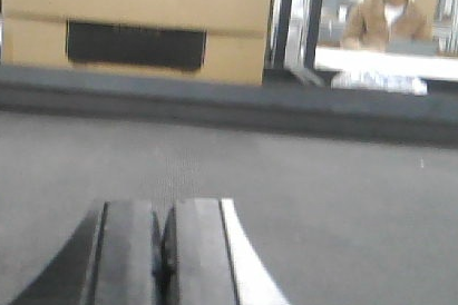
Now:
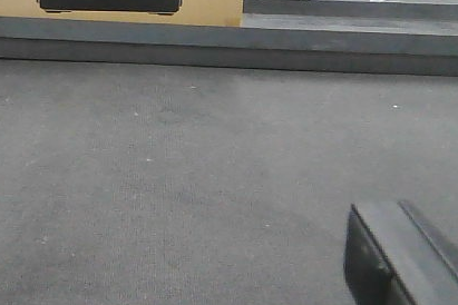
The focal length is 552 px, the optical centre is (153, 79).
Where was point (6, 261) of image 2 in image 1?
[19, 243]
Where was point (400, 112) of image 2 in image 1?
[428, 169]
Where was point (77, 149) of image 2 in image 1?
[97, 172]
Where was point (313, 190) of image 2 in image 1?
[344, 216]
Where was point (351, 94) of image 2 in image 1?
[376, 153]
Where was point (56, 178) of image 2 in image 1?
[74, 190]
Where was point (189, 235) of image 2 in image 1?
hidden
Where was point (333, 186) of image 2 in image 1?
[365, 215]
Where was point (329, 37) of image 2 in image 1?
[349, 100]
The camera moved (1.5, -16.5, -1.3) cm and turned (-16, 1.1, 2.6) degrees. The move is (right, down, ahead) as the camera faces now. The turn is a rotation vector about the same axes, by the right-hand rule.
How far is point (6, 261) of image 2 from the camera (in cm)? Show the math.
Same point in image 1: (19, 243)
Lens distortion: small
With the camera's turn undone = (19, 243) rotated by (16, -1.1, -2.6) degrees = (18, 91)
Disparity in y = 91 − 261 = -170 px
Pixels from centre = 91 − 79 = 12 px
Depth = (focal length × move down − pixels from centre × move ahead) ÷ disparity = (552 × (-16.5) − 12 × (-1.3)) ÷ (-170) = (-9108 − (-15.6)) ÷ (-170) = -9092.4 ÷ (-170) = 53.5 cm
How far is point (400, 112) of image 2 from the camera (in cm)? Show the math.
Same point in image 1: (428, 169)
Lens distortion: small
With the camera's turn undone = (428, 169) rotated by (16, -1.1, -2.6) degrees = (414, 1)
Disparity in y = 1 − 112 = -111 px
Pixels from centre = 1 − 79 = -78 px
Depth = (focal length × move down − pixels from centre × move ahead) ÷ disparity = (552 × (-16.5) − (-78) × (-1.3)) ÷ (-111) = (-9108 − 101.4) ÷ (-111) = -9209.4 ÷ (-111) = 83.0 cm
